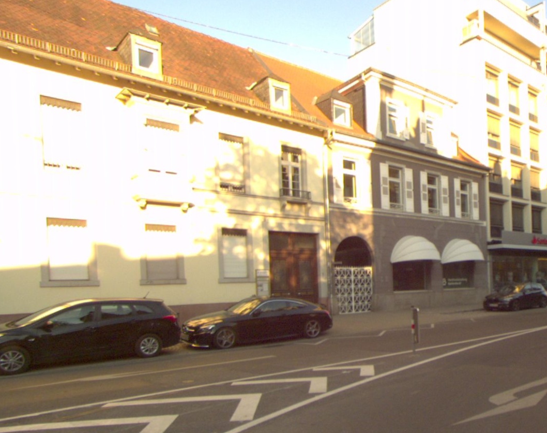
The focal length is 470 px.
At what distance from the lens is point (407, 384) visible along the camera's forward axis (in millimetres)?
7354

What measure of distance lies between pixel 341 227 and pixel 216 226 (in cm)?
589

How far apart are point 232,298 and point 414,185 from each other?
38.7 ft

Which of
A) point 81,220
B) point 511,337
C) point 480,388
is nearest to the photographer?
point 480,388

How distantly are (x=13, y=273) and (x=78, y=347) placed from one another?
495cm

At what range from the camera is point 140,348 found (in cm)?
1233

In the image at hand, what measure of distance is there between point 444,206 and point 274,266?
37.0 ft

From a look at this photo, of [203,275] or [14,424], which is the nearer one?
[14,424]

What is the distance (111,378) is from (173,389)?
231cm

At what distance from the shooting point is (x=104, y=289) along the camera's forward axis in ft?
54.6

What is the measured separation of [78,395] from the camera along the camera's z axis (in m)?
8.81

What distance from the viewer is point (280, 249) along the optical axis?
20235 mm

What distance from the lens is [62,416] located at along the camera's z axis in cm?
714

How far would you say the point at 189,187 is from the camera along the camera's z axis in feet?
58.4

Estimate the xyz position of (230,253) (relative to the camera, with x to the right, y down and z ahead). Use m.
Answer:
(-1.39, 1.46, 19.14)

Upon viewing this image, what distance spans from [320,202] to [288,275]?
11.7 feet

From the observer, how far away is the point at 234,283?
18.8 meters

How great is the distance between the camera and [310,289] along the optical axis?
20870 mm

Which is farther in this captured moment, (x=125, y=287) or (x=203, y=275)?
(x=203, y=275)

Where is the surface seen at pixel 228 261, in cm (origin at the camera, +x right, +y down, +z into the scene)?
(-149, 176, 1896)

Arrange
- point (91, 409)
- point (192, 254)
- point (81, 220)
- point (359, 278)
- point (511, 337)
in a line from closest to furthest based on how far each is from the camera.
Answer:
point (91, 409) → point (511, 337) → point (81, 220) → point (192, 254) → point (359, 278)

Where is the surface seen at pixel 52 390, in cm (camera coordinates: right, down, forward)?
(-391, 326, 966)

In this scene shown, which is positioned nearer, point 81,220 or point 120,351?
point 120,351
